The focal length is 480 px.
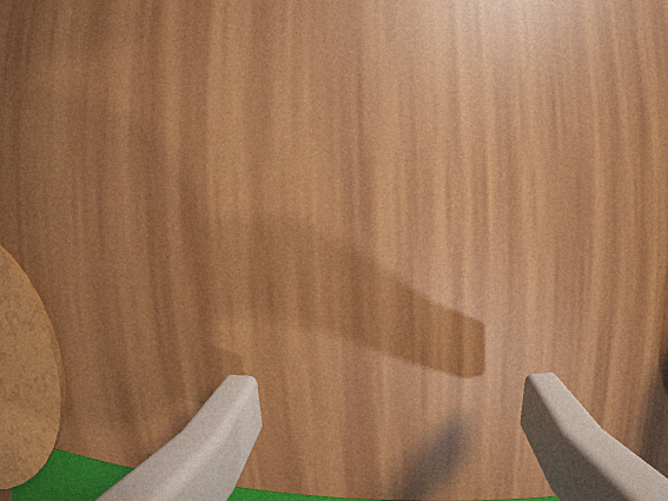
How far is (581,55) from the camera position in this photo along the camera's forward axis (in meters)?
0.132

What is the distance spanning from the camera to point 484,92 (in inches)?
5.15

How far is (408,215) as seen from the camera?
0.132m

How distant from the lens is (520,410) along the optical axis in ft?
0.465

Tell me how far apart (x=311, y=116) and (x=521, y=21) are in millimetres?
72

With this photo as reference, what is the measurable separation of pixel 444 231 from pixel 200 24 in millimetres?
91

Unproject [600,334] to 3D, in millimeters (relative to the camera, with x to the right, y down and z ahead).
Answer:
(88, 28, 142)

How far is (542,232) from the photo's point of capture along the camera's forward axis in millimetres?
137

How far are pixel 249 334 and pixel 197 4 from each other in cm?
9.3

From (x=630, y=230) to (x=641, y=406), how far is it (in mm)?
67

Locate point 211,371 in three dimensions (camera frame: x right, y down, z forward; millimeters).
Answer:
(-35, 34, 131)

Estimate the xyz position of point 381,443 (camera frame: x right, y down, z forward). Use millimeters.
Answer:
(13, 58, 138)

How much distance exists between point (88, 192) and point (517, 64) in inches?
5.11

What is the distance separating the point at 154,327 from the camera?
0.129 meters

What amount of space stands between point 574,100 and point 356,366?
105 millimetres

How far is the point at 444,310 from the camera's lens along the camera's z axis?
5.35 inches

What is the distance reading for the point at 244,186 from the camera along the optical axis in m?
0.127

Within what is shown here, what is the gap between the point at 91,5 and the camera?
0.386 feet
